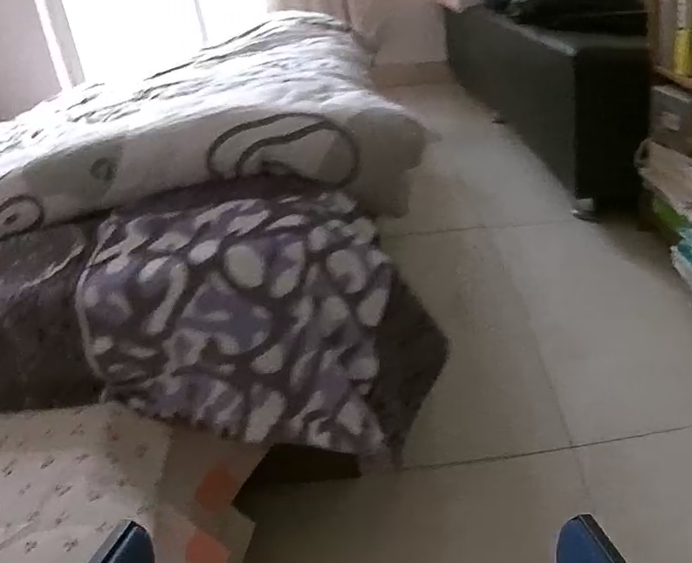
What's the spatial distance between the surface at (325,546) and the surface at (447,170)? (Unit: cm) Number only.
106.6
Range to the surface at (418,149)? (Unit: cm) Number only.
55.2
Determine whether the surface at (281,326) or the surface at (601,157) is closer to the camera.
surface at (281,326)
